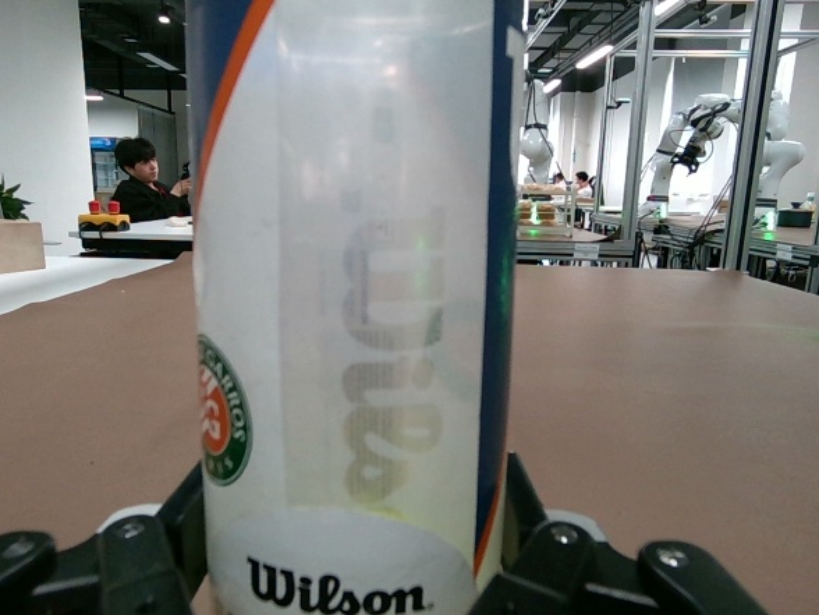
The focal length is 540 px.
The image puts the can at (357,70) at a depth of 8.9 centimeters.
